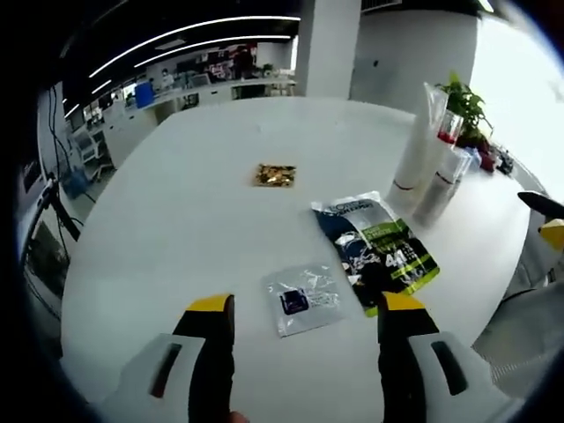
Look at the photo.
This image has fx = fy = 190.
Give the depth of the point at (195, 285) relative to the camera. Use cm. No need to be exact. Estimated at 16 centimeters.
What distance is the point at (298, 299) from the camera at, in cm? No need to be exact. 16 centimeters, roughly.
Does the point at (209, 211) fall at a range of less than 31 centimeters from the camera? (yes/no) Yes
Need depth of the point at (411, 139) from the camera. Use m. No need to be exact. About 0.20 meters from the camera.
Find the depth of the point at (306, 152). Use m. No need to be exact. Around 0.37 meters.
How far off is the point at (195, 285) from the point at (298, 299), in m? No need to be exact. That's roughly 0.11 meters.
